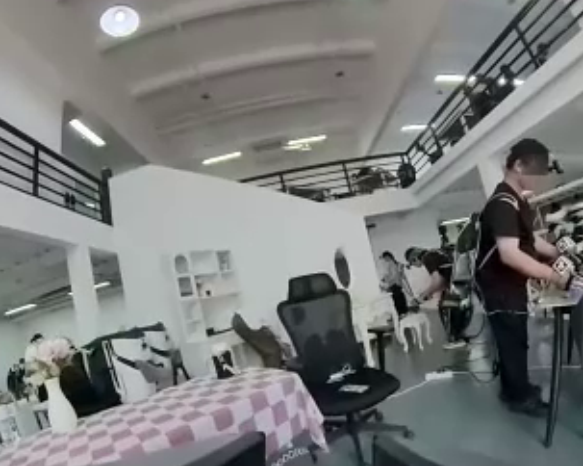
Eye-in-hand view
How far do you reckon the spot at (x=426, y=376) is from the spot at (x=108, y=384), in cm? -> 337.0 cm
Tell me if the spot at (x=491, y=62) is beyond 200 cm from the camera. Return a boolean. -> True
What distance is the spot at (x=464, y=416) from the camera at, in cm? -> 142.8 cm
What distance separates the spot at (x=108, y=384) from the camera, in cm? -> 263.4 cm
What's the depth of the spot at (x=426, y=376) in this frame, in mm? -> 2333 mm
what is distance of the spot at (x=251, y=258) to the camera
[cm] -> 416.6 cm
